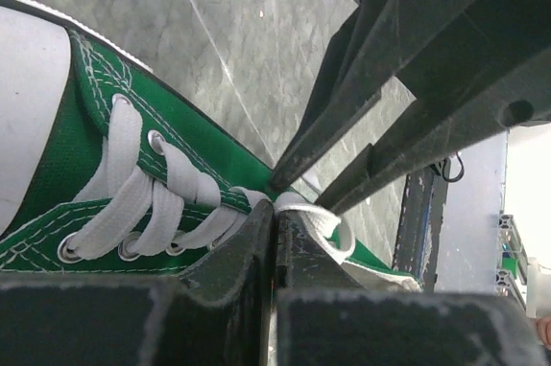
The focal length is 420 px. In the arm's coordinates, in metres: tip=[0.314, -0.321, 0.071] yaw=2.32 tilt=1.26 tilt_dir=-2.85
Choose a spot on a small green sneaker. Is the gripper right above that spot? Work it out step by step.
Small green sneaker: at (67, 172)
Where the gripper would land: (164, 209)
Error right in the image ≈ -0.063 m
Error up in the image ≈ 0.008 m
Image right, in the arm's axes = (cos(yaw), sin(yaw)) = (cos(2.32), sin(2.32)) = (-0.681, 0.732)
Image up, in the arm's axes = (-sin(yaw), cos(yaw)) = (-0.732, -0.681)
Move = error right * image right + error up * image up = -0.063 * (-0.681, 0.732) + 0.008 * (-0.732, -0.681) = (0.037, -0.052) m
Target = tip + move = (0.314, -0.321) + (0.037, -0.052) = (0.351, -0.373) m
Length of the move = sqrt(0.037^2 + (-0.052)^2) = 0.064 m
Lined up (within 0.02 m)? 0.064 >= 0.02, so no
